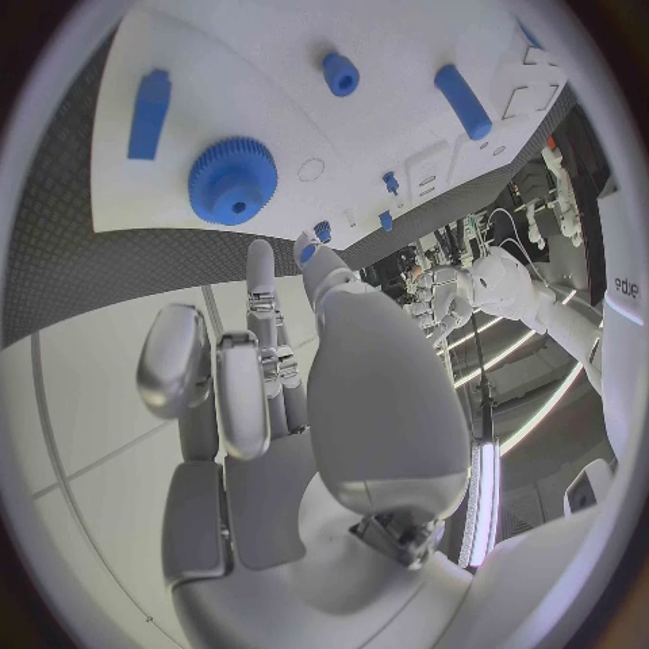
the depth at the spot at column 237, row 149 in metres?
0.075 m or so.
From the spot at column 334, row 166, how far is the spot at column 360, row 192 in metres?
Around 0.068 m.
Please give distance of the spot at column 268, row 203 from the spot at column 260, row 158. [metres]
My estimate is 0.061 m.
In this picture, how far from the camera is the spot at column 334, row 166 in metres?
I'd say 0.135 m.
